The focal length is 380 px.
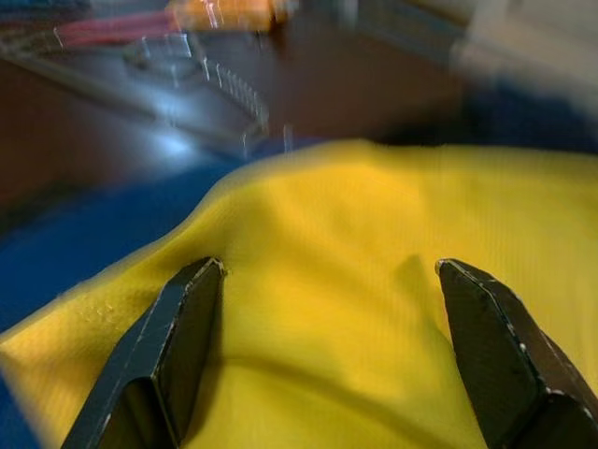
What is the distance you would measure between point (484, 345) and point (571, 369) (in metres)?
0.017

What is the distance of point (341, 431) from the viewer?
0.287 ft

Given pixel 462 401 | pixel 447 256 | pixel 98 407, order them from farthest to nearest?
pixel 447 256, pixel 462 401, pixel 98 407

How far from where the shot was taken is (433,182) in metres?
0.142

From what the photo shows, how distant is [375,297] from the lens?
0.356ft

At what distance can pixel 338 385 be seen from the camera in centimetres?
9.2

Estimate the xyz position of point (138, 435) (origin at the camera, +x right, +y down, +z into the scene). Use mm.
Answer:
(-28, 36, 65)

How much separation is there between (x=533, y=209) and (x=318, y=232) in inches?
3.19

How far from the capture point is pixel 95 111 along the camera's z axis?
0.307 metres

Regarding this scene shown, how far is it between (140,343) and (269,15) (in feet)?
1.547

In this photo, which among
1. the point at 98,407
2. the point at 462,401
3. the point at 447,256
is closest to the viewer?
the point at 98,407

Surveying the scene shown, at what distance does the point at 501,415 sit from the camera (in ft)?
0.242

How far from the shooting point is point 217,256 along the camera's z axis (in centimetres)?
10.7

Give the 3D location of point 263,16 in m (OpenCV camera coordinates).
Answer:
(-0.047, -0.248, 0.454)

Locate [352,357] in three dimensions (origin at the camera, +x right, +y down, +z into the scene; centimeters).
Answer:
(1.3, 3.4, 9.6)

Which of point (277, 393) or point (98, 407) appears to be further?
point (277, 393)

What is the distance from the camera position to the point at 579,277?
0.386 ft

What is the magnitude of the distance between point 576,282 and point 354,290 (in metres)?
0.070

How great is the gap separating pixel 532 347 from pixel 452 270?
35 mm

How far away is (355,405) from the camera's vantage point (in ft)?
0.297

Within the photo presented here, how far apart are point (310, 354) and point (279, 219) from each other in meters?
0.040

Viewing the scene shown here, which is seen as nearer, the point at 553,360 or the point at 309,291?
the point at 553,360

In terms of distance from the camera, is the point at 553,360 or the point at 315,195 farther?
the point at 315,195
